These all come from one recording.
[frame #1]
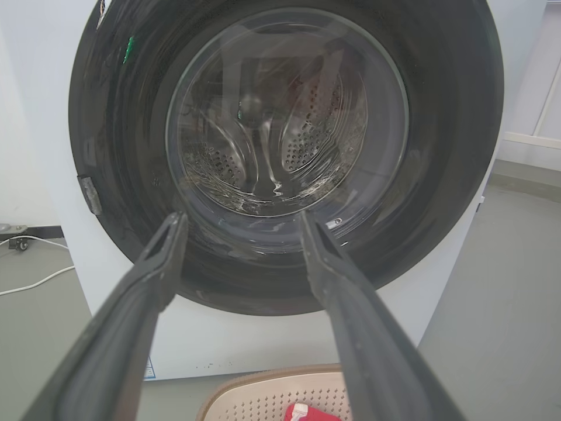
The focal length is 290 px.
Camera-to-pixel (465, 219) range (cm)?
47.5 centimeters
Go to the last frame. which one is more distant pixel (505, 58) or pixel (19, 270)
Pixel (19, 270)
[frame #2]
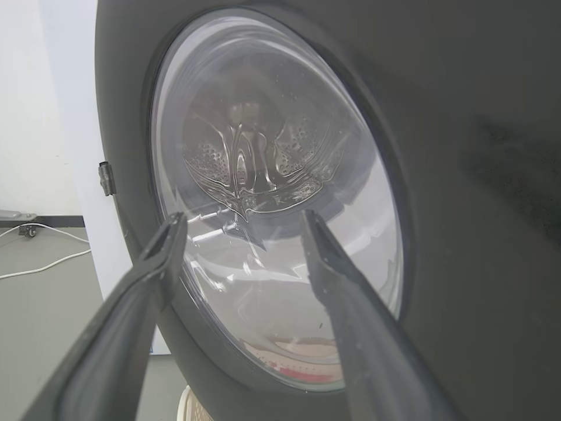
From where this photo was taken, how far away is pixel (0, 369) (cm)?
55.0 centimeters
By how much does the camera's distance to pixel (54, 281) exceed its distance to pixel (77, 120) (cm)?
43.3 centimeters
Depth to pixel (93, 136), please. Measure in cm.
37.0 centimeters
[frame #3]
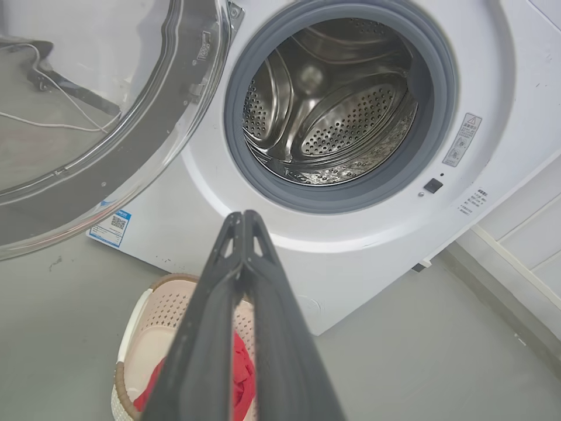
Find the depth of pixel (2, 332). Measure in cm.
40.6 centimeters
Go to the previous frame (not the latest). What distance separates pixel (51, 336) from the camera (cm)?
63.5 centimeters
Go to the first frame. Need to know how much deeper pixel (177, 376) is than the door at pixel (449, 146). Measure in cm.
17.5 centimeters
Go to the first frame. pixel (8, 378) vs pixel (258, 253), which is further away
Pixel (8, 378)
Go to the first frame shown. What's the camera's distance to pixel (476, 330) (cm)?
74.4 centimeters
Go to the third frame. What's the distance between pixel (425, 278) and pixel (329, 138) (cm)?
92.8 centimeters
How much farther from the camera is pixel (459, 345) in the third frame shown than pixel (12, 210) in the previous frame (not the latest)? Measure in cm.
19.6 centimeters
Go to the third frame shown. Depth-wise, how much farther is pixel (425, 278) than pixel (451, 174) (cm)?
90.8 centimeters
